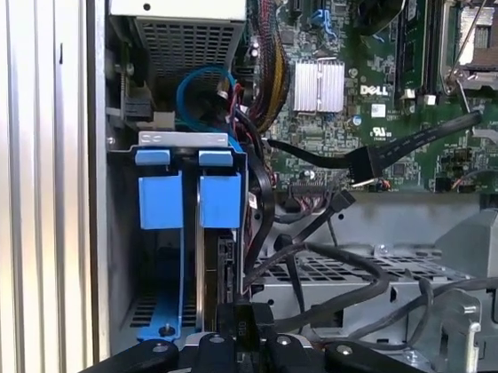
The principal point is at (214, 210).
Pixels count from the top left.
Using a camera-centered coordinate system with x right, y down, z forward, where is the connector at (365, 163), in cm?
(6.2, -1.9, 14.3)
